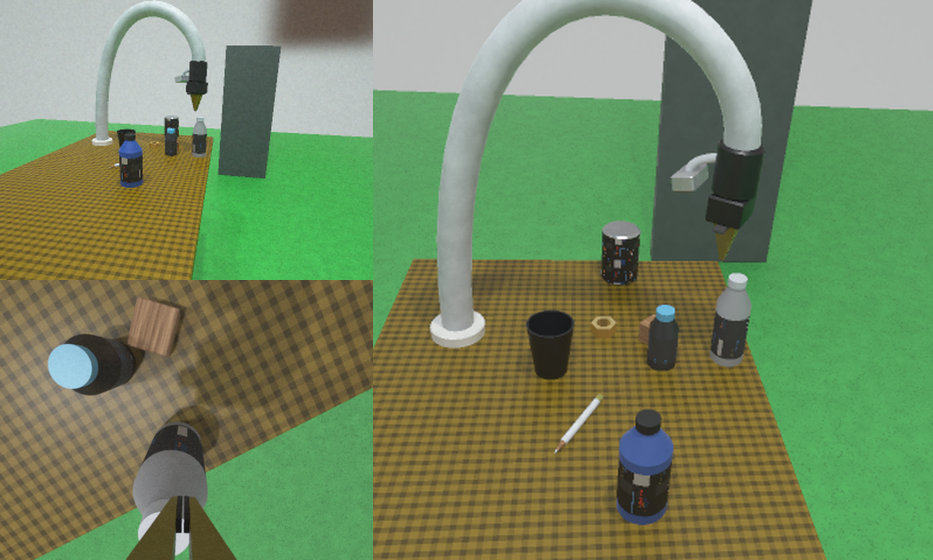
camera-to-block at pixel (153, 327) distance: 9 in
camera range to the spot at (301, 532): 50 in
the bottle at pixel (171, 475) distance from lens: 7 in
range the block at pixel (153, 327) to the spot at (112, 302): 3 in
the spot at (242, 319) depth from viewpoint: 11 in
